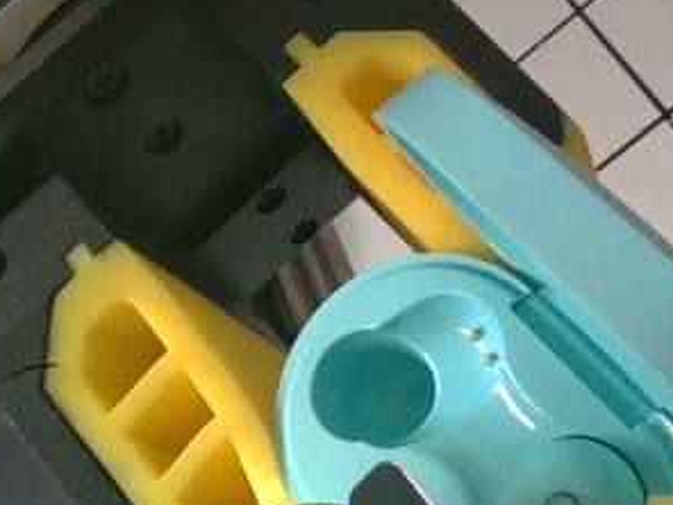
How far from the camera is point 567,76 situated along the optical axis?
1.621ft

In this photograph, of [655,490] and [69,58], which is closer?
[655,490]

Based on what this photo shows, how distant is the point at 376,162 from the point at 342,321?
2.2 centimetres

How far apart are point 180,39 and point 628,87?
1.238 ft

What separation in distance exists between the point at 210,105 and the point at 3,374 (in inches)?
1.92

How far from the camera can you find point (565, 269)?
71 millimetres

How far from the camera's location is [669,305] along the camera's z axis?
0.220 ft

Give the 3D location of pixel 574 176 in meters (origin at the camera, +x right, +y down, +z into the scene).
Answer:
(0.020, -0.006, 0.074)

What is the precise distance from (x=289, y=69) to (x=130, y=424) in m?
0.05

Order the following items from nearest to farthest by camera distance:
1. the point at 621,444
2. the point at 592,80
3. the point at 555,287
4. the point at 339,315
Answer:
1. the point at 555,287
2. the point at 621,444
3. the point at 339,315
4. the point at 592,80

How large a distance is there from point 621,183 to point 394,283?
0.36 m

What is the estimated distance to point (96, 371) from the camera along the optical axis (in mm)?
123

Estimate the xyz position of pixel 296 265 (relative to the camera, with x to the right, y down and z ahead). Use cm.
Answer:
(-2.2, 0.7, 55.7)

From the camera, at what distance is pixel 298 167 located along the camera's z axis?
155 millimetres

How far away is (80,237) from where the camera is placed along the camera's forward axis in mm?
126

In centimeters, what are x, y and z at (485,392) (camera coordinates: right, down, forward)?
(1.8, 1.7, 10.8)

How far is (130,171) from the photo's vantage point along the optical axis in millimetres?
141

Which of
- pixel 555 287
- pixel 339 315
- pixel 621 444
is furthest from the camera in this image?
pixel 339 315

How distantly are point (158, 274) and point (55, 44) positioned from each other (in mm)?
41

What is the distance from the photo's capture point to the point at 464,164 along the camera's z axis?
0.08 meters

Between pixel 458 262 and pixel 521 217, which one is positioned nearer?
pixel 521 217

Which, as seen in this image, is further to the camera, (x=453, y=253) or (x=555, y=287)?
(x=453, y=253)

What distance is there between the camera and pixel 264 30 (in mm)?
127
